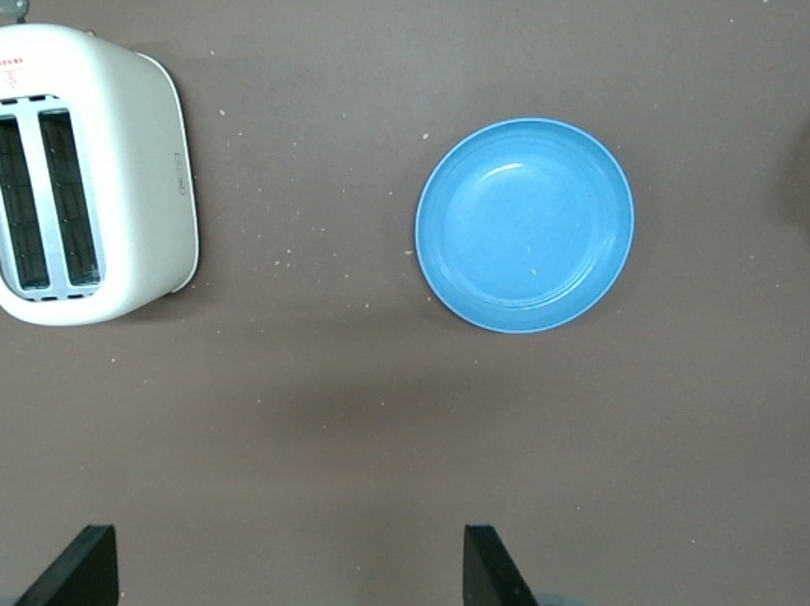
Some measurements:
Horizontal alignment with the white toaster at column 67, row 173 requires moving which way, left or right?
Left.
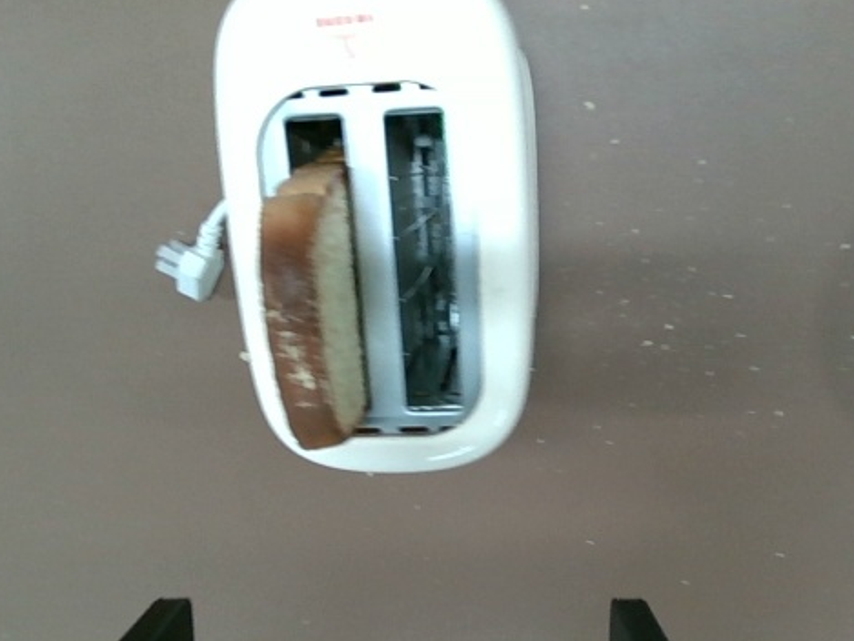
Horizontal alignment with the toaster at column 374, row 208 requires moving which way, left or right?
Left.
